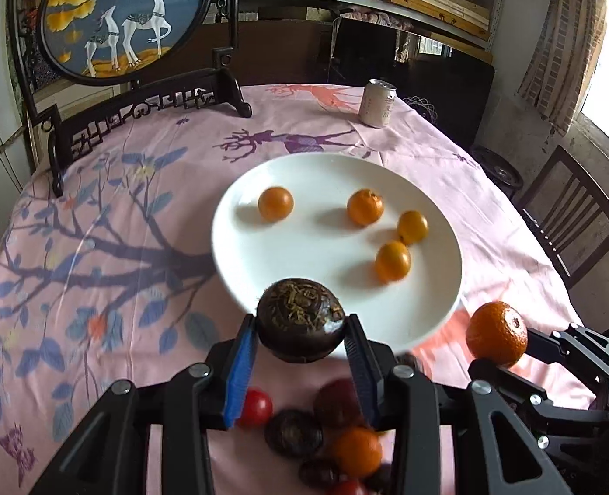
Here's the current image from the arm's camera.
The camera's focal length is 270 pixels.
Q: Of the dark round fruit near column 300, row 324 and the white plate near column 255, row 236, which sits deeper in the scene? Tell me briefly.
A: The white plate is the farther one.
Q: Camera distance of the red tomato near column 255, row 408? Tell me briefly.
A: 15.8 cm, roughly.
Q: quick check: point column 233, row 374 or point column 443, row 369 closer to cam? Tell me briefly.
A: Point column 233, row 374, it seems.
